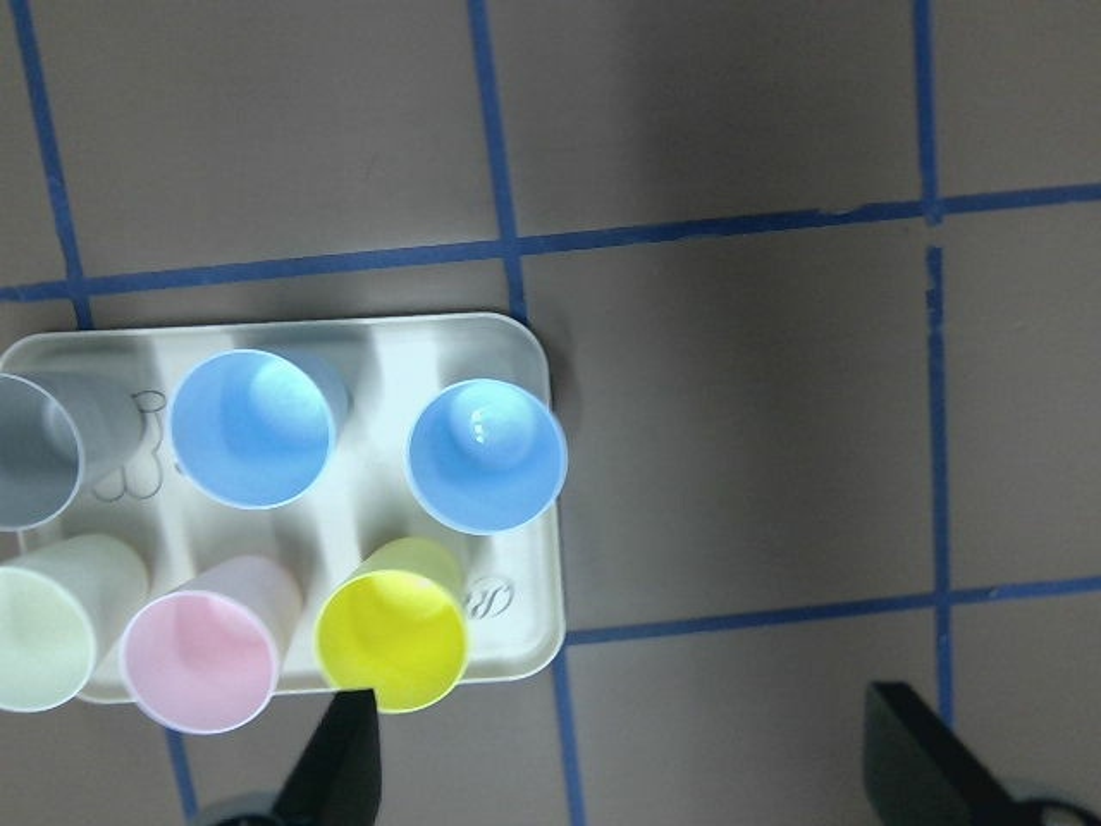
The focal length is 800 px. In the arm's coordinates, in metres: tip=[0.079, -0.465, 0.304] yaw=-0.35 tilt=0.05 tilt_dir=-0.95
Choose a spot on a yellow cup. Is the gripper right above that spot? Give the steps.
Yellow cup: pixel (391, 637)
Going straight down, the gripper lands at: (566, 473)
Error right in the image ≈ -0.097 m
Error up in the image ≈ -0.101 m
Image right, in the arm's axes = (cos(yaw), sin(yaw)) = (cos(-0.35), sin(-0.35)) = (0.939, -0.343)
Image up, in the arm's axes = (-sin(yaw), cos(yaw)) = (0.343, 0.939)
Move = error right × image right + error up × image up = -0.097 × (0.939, -0.343) + (-0.101) × (0.343, 0.939) = (-0.126, -0.062) m
Target = tip + move = (0.079, -0.465) + (-0.126, -0.062) = (-0.047, -0.527) m
Distance to move = √((-0.126)² + (-0.062)²) = 0.140 m
Lined up (within 0.02 m)? 0.140 ≥ 0.02, so no
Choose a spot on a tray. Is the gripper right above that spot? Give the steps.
Tray: pixel (396, 362)
Going straight down, the gripper lands at: (566, 473)
Error right in the image ≈ -0.092 m
Error up in the image ≈ 0.050 m
Image right, in the arm's axes = (cos(yaw), sin(yaw)) = (cos(-0.35), sin(-0.35)) = (0.939, -0.343)
Image up, in the arm's axes = (-sin(yaw), cos(yaw)) = (0.343, 0.939)
Move = error right × image right + error up × image up = -0.092 × (0.939, -0.343) + 0.050 × (0.343, 0.939) = (-0.069, 0.079) m
Target = tip + move = (0.079, -0.465) + (-0.069, 0.079) = (0.010, -0.386) m
Distance to move = √((-0.069)² + 0.079²) = 0.105 m
Lined up (within 0.02 m)? 0.105 ≥ 0.02, so no
